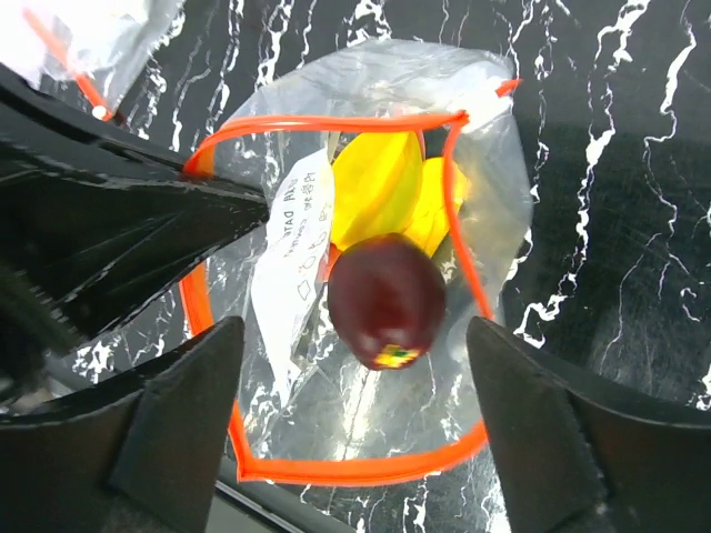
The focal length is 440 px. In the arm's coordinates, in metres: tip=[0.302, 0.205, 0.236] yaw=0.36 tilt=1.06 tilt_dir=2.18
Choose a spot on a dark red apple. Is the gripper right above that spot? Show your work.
Dark red apple: at (386, 288)
Where the gripper would land: (438, 328)
Offset right in the picture ≈ -0.024 m
Offset up in the picture ≈ 0.023 m
Picture right, in the arm's axes = (cos(yaw), sin(yaw)) = (cos(0.36), sin(0.36)) = (0.936, 0.352)
Picture up, in the arm's axes = (-sin(yaw), cos(yaw)) = (-0.352, 0.936)
Move = offset right * picture right + offset up * picture up = -0.024 * (0.936, 0.352) + 0.023 * (-0.352, 0.936) = (-0.031, 0.013) m
Goal = tip + move = (0.302, 0.205) + (-0.031, 0.013) = (0.271, 0.218) m
Length of the move = sqrt((-0.031)^2 + 0.013^2) = 0.034 m
Lined up (within 0.02 m)? 0.034 >= 0.02, so no
